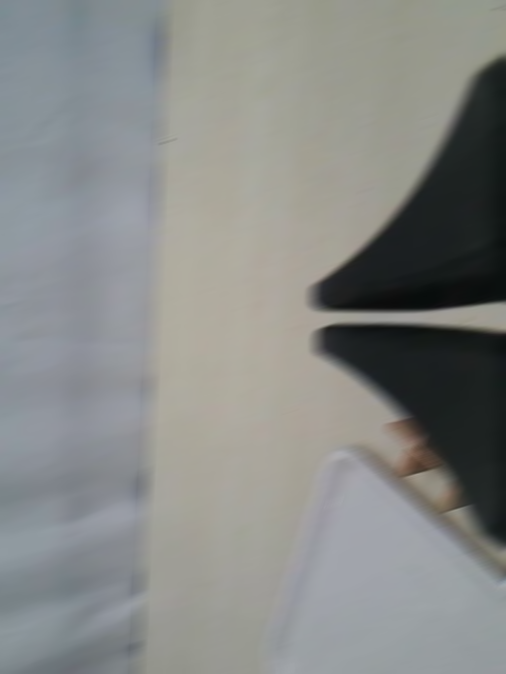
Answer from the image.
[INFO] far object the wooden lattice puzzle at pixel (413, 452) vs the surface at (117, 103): The surface at (117, 103)
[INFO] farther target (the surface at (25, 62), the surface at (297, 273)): The surface at (25, 62)
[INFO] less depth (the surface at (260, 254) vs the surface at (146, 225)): The surface at (260, 254)
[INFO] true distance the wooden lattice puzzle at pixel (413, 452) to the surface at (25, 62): 0.573 metres
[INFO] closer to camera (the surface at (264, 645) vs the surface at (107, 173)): The surface at (264, 645)
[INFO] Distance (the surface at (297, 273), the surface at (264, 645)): 0.356 metres
